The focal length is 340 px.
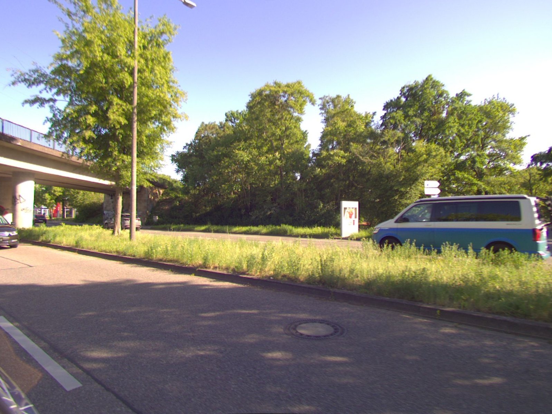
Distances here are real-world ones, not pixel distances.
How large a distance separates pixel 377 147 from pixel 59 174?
98.1ft

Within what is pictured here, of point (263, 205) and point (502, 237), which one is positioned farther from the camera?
point (263, 205)

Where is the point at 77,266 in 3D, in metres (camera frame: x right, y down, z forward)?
(-5.93, 1.71, 10.18)

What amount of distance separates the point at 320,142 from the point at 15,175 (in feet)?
93.8

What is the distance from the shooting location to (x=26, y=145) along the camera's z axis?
72.1ft

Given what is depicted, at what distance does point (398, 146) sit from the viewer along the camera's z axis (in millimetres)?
30129

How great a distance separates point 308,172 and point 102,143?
23378 mm

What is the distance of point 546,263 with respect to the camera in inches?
298

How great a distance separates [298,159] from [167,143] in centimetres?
1500

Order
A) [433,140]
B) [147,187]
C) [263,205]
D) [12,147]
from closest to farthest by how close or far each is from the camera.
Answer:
[147,187] < [12,147] < [433,140] < [263,205]

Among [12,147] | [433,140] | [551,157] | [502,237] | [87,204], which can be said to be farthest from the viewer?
[87,204]

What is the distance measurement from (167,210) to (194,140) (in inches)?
446

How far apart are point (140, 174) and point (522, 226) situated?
1487 centimetres

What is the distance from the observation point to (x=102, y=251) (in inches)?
470

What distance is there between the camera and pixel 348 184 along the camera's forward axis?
33746mm

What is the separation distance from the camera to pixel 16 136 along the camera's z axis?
21408 mm

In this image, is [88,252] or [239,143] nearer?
[88,252]

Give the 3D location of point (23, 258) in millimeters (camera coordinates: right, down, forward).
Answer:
(-9095, 1792, 12271)

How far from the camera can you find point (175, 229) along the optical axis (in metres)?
37.5

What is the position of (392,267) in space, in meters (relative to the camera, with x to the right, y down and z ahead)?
(2.62, 1.34, 7.83)

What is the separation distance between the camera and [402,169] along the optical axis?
1093 inches

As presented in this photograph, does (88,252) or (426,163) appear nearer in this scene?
(88,252)

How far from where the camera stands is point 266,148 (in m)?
40.9
